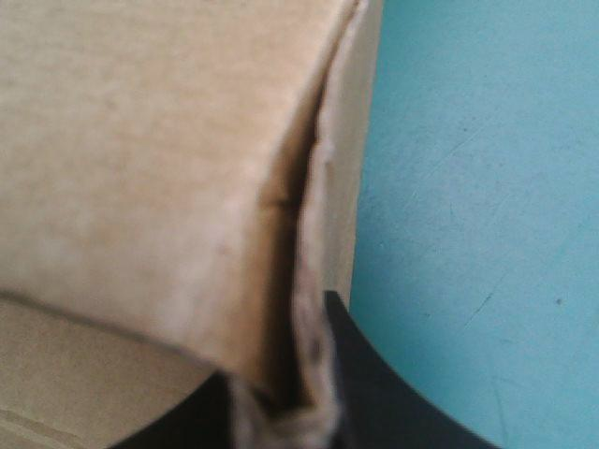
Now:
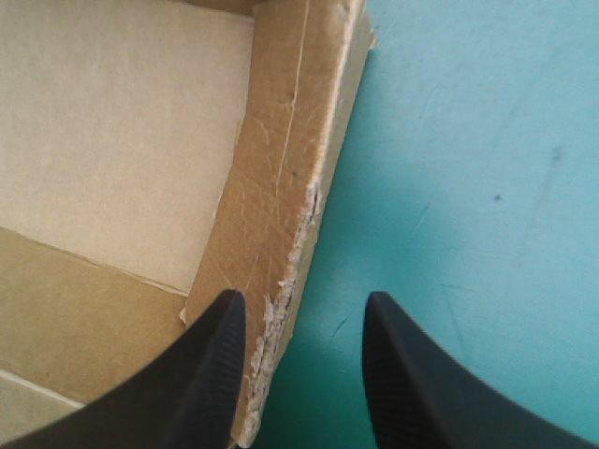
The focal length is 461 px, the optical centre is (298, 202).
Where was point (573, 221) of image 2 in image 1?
out of view
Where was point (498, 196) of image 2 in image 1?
[559, 300]
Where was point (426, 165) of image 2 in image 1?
[493, 256]
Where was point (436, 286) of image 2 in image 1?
[488, 377]
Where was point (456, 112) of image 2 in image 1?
[527, 215]
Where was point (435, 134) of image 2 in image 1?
[505, 230]
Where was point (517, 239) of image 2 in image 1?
[574, 345]
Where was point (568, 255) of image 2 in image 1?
out of view
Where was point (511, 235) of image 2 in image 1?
[568, 340]
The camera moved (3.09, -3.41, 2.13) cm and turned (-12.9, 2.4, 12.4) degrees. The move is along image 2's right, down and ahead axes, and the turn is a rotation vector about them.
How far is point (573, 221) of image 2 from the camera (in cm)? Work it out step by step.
Same point in image 1: out of view, so can't triangulate
Depth ≈ 24.9 cm
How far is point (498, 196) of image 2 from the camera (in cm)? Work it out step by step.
Same point in image 1: (559, 300)
Lens distortion: small
Without the rotation = (559, 300) rotated by (12.9, -2.4, -12.4) degrees = (535, 140)
Parallax in y = 140 − 196 = -56 px
Pixels from centre = 140 − 202 = -62 px
Depth = (focal length × move down − pixels from centre × move ahead) ÷ parallax = (461 × (-3.41) − (-62) × 2.13) ÷ (-56) = (-1572.01 − (-132.06)) ÷ (-56) = -1439.95 ÷ (-56) = 25.7 cm
